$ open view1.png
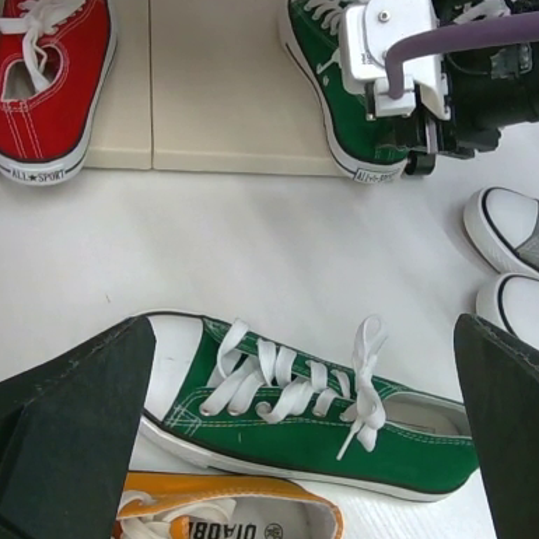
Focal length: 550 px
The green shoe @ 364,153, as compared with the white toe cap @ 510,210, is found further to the left in the image.
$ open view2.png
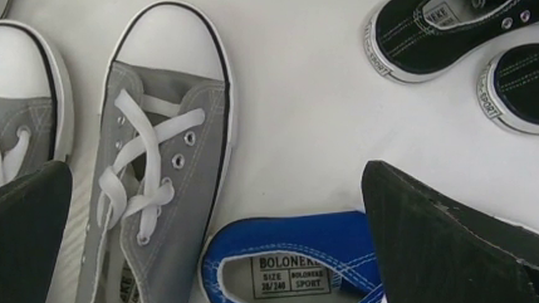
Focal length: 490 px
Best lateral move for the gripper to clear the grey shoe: right.
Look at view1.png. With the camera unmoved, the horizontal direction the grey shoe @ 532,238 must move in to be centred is left.
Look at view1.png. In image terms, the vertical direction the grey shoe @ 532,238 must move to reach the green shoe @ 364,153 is up.
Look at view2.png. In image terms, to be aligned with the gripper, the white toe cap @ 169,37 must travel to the right.
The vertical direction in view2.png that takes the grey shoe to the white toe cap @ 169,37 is up.
